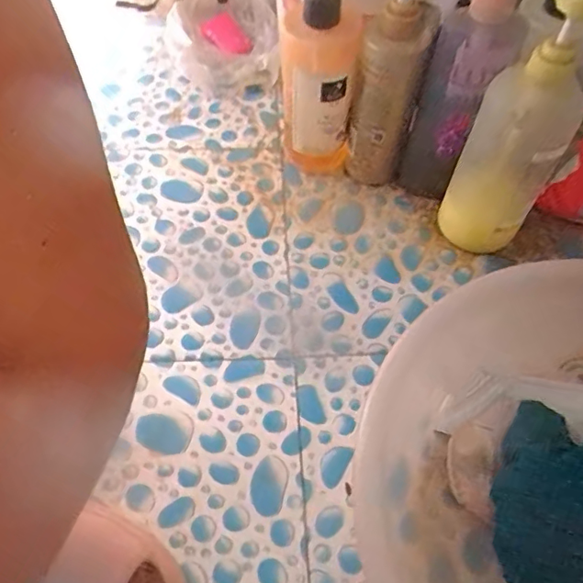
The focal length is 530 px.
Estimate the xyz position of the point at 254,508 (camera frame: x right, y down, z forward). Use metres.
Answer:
(-0.031, 0.185, 0.442)

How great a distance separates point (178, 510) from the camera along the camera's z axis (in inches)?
17.23

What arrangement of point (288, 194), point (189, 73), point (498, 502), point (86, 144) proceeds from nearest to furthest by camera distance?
point (86, 144), point (498, 502), point (288, 194), point (189, 73)

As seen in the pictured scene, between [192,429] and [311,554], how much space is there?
0.151 metres

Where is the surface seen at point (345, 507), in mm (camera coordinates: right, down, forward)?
(46, 184, 445)

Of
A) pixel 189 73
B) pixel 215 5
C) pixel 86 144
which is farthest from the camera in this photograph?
pixel 215 5

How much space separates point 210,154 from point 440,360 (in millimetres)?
394

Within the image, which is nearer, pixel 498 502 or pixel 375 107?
pixel 498 502

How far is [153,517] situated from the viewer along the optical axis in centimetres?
43.4

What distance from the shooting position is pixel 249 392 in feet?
1.643

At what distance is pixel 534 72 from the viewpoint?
0.460 metres

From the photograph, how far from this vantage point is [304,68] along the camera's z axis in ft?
1.826

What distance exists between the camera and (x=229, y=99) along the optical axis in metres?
0.725

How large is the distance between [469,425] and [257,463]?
18.4 cm

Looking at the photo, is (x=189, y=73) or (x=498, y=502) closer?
(x=498, y=502)

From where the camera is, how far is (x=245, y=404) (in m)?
0.494

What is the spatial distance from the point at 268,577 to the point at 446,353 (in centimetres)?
23.2

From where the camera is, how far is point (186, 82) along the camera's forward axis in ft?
2.409

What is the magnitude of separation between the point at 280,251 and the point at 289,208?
0.062 metres

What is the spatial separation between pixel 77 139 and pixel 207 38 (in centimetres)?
70.3

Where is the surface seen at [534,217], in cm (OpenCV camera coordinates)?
(28.3, -8.6, 62.9)

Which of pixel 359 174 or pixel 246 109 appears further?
pixel 246 109

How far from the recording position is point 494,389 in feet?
1.452
